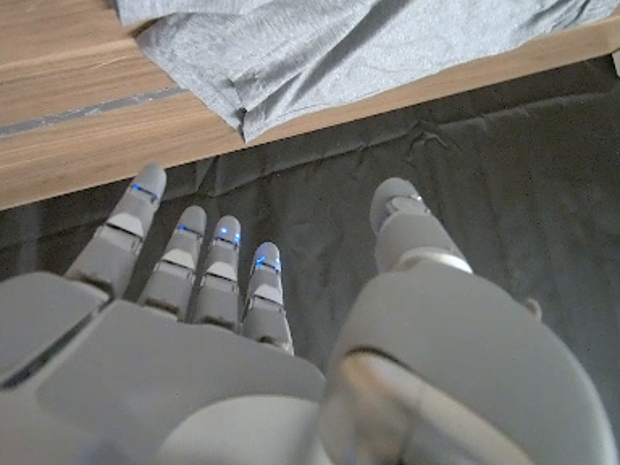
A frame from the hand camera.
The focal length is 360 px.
Please report the distance between the lens and pixel (x=465, y=99). -> 28.6 inches
What's the camera's distance to pixel (x=60, y=173)? -> 16.8 inches
closest to cam between pixel (x=364, y=87) and pixel (x=544, y=136)? -> pixel (x=364, y=87)
Guess how far pixel (x=272, y=8) is from the lens. -> 9.1 inches
Less than 46 inches between the lens and pixel (x=549, y=230)? (Y/N) -> Y
How far back from the lens is pixel (x=346, y=238)? -> 24.8 inches
Any idea how far pixel (x=465, y=99) is from pixel (x=544, y=136)? -> 6.7 inches
Estimate the real-world distance between pixel (x=60, y=173) and pixel (x=346, y=238). -> 17.5 inches
